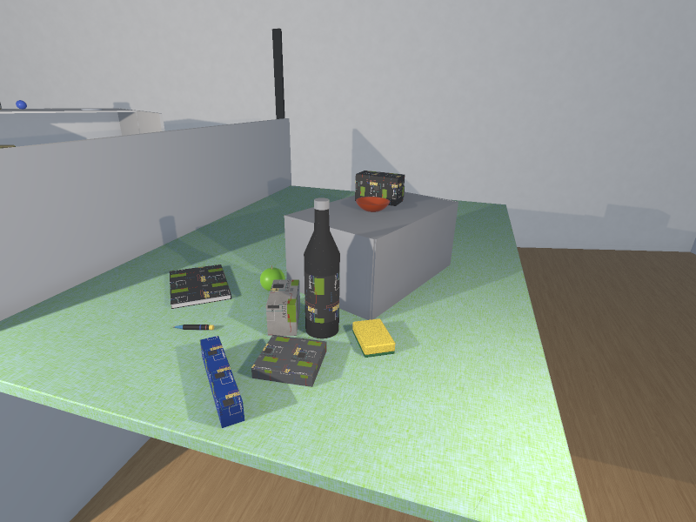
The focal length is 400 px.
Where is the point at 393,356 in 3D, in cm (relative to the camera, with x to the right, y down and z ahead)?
(9.4, 19.6, 81.5)

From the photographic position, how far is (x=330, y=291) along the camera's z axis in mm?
828

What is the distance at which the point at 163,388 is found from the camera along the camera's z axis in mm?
712

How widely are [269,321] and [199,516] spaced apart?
29.78 inches

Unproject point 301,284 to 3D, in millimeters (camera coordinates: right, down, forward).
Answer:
(-124, 64, 1056)

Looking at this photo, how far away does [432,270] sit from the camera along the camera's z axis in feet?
3.814

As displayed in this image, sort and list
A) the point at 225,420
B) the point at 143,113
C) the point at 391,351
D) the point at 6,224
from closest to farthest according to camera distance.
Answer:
the point at 225,420, the point at 391,351, the point at 6,224, the point at 143,113

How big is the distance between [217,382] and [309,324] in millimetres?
250

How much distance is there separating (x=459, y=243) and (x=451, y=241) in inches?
9.68

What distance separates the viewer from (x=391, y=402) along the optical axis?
2.271ft

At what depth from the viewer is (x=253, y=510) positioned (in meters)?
1.199

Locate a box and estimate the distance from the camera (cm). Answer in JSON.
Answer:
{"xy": [290, 360], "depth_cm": 75.3}

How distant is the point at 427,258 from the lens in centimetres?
111.1

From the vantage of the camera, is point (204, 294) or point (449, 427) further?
point (204, 294)

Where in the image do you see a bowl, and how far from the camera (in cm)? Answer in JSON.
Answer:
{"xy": [372, 201], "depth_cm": 111.1}

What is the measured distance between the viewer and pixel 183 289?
1.043 metres

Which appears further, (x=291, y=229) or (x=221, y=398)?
(x=291, y=229)

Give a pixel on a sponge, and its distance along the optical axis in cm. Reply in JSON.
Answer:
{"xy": [373, 337], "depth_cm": 82.8}

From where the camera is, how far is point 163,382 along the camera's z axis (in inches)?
28.63

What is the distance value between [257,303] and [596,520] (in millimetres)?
1204
